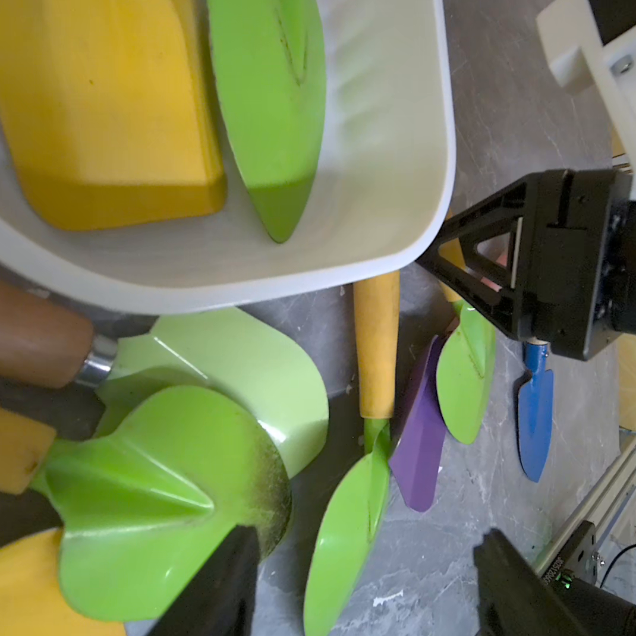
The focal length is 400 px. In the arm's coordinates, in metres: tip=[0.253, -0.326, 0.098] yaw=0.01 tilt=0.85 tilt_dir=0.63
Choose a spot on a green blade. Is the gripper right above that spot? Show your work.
Green blade: at (151, 490)
Where the gripper would land: (228, 468)
Offset right in the picture ≈ -0.027 m
Offset up in the picture ≈ 0.001 m
Picture right, in the arm's axes = (cos(yaw), sin(yaw)) = (cos(0.01), sin(0.01)) = (1.000, 0.010)
Picture up, in the arm's axes = (-sin(yaw), cos(yaw)) = (-0.010, 1.000)
Move = offset right * picture right + offset up * picture up = -0.027 * (1.000, 0.010) + 0.001 * (-0.010, 1.000) = (-0.027, 0.001) m
Target = tip + move = (0.253, -0.326) + (-0.027, 0.001) = (0.226, -0.325) m
Length of the move = sqrt((-0.027)^2 + 0.001^2) = 0.027 m
Lined up (within 0.02 m)? 0.027 >= 0.02, so no
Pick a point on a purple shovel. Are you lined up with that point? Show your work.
Purple shovel: at (413, 463)
Where the gripper would land: (228, 468)
Offset right in the picture ≈ 0.114 m
Offset up in the picture ≈ -0.026 m
Picture right, in the arm's axes = (cos(yaw), sin(yaw)) = (cos(0.01), sin(0.01)) = (1.000, 0.010)
Picture up, in the arm's axes = (-sin(yaw), cos(yaw)) = (-0.010, 1.000)
Move = offset right * picture right + offset up * picture up = 0.114 * (1.000, 0.010) + (-0.026) * (-0.010, 1.000) = (0.114, -0.025) m
Target = tip + move = (0.253, -0.326) + (0.114, -0.025) = (0.367, -0.351) m
Length of the move = sqrt(0.114^2 + (-0.025)^2) = 0.117 m
Lined up (within 0.02 m)? 0.117 >= 0.02, so no
